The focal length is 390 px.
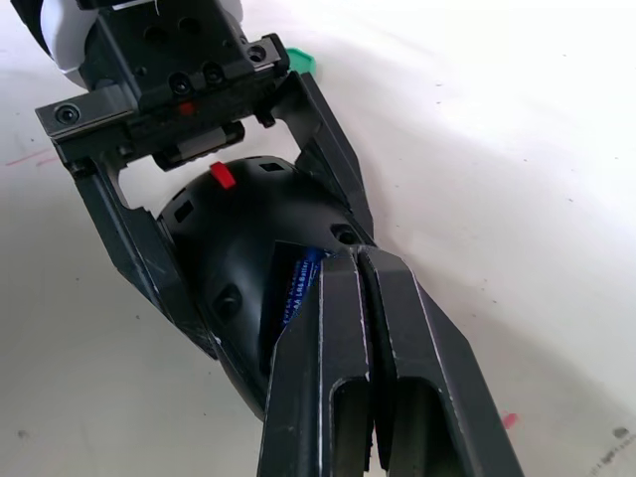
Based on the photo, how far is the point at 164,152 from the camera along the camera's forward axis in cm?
14.7

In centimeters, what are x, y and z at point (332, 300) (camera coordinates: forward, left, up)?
(6.9, -0.3, -1.2)

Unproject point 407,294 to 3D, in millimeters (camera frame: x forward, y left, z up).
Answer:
(72, -17, -11)

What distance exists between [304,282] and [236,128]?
78 millimetres

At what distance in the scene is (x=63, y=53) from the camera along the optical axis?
12.6cm

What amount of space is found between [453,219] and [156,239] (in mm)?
110

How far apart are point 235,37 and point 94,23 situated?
0.139 feet

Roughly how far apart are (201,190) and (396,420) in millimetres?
107

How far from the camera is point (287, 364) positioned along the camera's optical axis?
62 mm

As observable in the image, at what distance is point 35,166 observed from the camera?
0.196m

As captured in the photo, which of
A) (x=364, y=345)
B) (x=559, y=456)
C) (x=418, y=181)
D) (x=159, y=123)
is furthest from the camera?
(x=418, y=181)

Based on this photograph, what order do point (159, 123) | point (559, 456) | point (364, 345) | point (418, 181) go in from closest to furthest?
point (364, 345) → point (559, 456) → point (159, 123) → point (418, 181)

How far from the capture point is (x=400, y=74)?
0.222 meters

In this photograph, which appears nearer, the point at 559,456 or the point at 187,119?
the point at 559,456

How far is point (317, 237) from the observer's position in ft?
0.394

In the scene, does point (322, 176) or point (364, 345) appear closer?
point (364, 345)

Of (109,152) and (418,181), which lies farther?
(418,181)

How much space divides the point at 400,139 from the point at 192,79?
10.6 centimetres

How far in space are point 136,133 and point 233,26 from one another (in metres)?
0.046

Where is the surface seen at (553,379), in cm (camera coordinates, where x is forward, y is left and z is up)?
(11.6, -7.2, -4.3)

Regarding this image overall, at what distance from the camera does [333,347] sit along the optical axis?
61 mm

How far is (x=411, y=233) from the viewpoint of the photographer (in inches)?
6.02

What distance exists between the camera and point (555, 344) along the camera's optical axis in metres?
0.122
